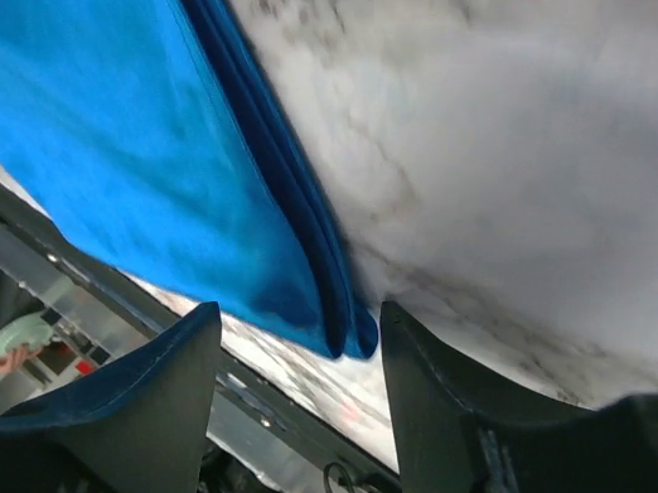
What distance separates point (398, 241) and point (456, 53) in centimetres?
5.4

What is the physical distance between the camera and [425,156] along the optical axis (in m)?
0.098

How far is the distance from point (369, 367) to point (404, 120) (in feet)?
0.405

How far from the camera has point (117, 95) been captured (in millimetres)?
142

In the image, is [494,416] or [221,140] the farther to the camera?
[221,140]

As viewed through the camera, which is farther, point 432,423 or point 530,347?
point 530,347

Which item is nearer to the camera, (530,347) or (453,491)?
(453,491)

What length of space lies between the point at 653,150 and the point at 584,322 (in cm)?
4.6

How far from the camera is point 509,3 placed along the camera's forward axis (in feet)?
0.223

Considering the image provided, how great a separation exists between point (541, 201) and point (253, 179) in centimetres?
7.1

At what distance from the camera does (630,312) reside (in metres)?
0.095

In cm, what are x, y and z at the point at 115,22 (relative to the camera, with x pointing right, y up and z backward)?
(-5.2, 5.4, -11.8)

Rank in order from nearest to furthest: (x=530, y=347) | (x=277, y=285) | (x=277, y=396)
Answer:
(x=530, y=347)
(x=277, y=285)
(x=277, y=396)

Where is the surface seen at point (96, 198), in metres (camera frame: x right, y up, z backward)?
(-0.103, 0.021, -0.217)

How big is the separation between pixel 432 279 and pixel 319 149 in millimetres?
43

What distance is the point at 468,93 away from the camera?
0.082 meters

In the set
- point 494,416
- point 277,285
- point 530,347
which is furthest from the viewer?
point 277,285

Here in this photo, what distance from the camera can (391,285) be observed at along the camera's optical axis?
0.461 feet

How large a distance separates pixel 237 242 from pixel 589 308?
0.103 metres

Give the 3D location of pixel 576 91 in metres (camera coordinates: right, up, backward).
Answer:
(0.036, 0.022, -0.071)

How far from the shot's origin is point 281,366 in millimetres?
271

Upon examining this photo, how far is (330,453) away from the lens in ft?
1.169

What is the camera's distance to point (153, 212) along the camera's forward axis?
18.8 centimetres
